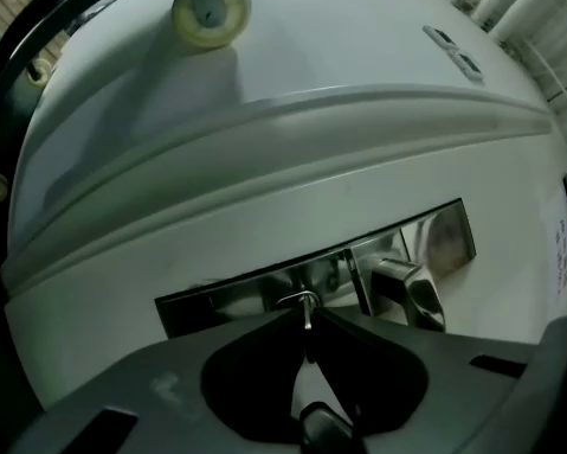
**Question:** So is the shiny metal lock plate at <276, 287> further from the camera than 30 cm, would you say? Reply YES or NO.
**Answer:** NO

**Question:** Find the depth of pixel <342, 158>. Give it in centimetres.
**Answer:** Looking through the camera, pixel <342, 158> is about 16.3 cm away.

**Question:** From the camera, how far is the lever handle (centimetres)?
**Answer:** The range from the camera to the lever handle is 8.5 cm.

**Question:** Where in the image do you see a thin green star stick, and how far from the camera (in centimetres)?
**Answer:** I can't find the thin green star stick in this picture.

